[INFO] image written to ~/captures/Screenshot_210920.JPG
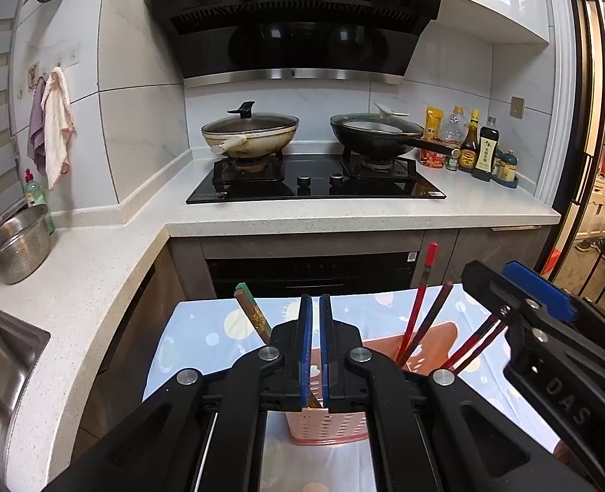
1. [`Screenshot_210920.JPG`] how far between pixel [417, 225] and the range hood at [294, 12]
~77.0 centimetres
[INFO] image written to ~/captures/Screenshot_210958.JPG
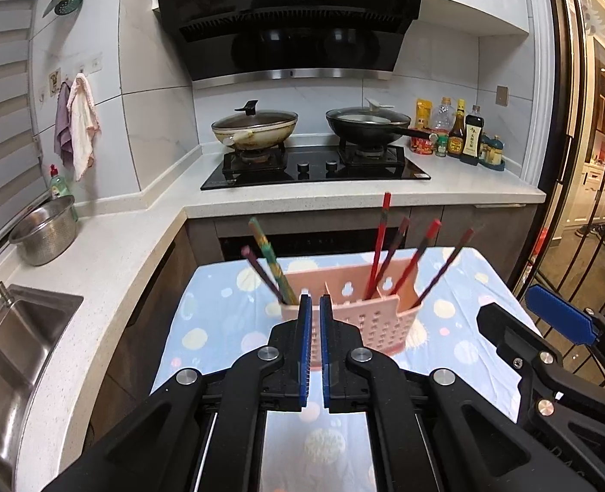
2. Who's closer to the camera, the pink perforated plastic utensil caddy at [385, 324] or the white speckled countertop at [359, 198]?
the pink perforated plastic utensil caddy
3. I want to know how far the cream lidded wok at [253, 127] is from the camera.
~78.6 centimetres
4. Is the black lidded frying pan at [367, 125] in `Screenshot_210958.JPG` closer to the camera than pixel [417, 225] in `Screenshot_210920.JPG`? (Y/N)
N
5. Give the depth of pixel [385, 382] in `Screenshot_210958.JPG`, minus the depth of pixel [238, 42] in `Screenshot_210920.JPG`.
-65.3 centimetres
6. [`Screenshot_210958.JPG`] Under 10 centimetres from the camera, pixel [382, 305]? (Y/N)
N
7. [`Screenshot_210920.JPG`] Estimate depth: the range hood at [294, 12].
~60.6 centimetres
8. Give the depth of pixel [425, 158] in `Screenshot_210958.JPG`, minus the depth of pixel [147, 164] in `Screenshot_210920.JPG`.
31.3 centimetres
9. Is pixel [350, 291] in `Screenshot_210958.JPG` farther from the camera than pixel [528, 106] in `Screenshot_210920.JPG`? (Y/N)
N
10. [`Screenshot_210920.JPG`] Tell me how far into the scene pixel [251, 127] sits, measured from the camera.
~70.9 centimetres
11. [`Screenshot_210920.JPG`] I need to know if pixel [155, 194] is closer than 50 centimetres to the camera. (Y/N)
N
